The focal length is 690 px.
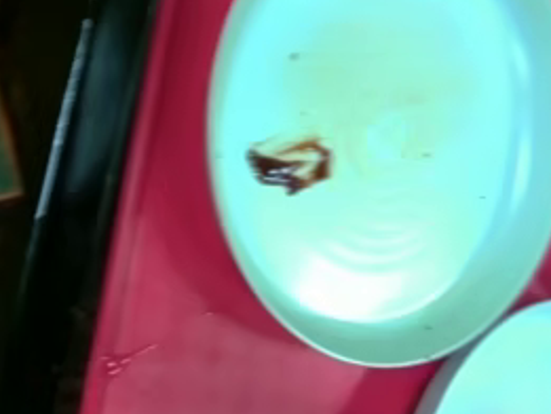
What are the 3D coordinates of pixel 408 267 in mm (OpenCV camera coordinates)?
(56, 26, 305)

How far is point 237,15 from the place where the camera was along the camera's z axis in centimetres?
24.3

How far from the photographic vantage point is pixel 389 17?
29.1 cm

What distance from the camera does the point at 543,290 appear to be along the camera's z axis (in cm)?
35.6

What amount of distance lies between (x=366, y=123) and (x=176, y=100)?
8.4cm

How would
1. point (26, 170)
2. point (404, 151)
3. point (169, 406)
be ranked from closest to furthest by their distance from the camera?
1. point (26, 170)
2. point (169, 406)
3. point (404, 151)

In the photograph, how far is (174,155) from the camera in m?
0.242

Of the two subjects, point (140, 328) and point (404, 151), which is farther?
point (404, 151)

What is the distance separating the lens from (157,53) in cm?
22.7

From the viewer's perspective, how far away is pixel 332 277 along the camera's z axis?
282 millimetres

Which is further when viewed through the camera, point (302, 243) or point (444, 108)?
point (444, 108)

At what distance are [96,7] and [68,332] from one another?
0.349ft

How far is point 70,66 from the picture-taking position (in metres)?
0.220

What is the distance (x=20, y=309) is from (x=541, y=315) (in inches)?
9.37

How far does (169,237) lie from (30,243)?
5.0cm

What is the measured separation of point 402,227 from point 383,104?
52mm

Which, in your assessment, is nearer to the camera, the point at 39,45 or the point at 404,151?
the point at 39,45

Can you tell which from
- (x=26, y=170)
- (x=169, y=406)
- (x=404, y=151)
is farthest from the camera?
(x=404, y=151)

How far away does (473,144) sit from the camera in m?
0.322

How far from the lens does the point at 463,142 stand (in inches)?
12.51

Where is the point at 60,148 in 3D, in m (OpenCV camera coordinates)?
(-0.071, -0.019, 0.219)

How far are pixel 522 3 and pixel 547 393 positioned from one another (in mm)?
187

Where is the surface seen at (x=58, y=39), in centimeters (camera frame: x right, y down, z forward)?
(-7.0, -5.4, 21.8)
